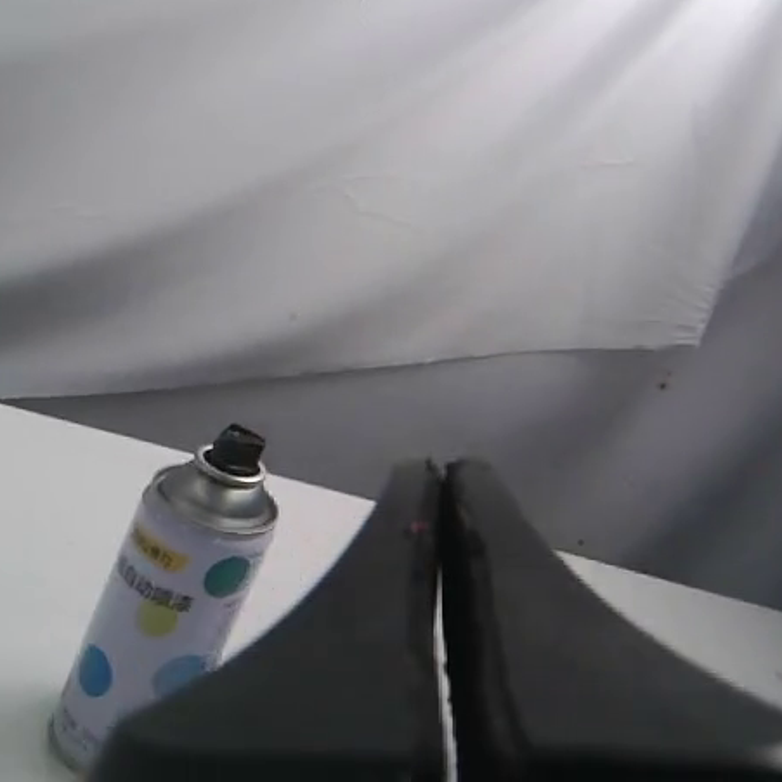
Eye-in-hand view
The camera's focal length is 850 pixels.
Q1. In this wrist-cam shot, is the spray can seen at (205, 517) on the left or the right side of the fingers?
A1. left

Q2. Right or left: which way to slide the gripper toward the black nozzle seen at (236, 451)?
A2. left

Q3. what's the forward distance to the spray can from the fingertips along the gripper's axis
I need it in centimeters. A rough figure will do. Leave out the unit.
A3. 20

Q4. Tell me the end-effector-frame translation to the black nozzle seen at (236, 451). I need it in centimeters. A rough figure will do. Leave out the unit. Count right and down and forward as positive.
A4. (-9, 11, 22)

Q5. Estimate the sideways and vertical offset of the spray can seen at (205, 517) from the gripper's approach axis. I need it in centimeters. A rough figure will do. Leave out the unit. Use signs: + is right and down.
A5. (-10, 13)

